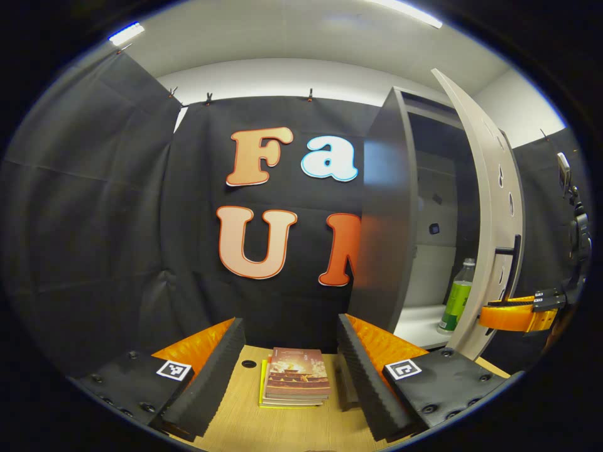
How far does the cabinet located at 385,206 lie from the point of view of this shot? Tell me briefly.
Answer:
Looks like 41.9 cm.
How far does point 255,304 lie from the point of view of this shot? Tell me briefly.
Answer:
Looks like 72.7 cm.
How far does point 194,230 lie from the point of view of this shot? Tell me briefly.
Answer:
Looks like 77.5 cm.
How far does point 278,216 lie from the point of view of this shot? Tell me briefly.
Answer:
Looks like 74.5 cm.
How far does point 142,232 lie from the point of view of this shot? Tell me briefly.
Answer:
Looks like 61.3 cm.
